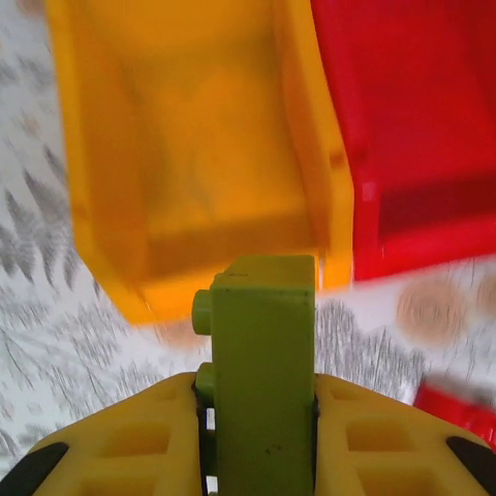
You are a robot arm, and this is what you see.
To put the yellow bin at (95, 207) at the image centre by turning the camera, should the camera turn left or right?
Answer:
left
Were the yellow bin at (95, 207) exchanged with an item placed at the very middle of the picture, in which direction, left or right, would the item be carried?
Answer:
left
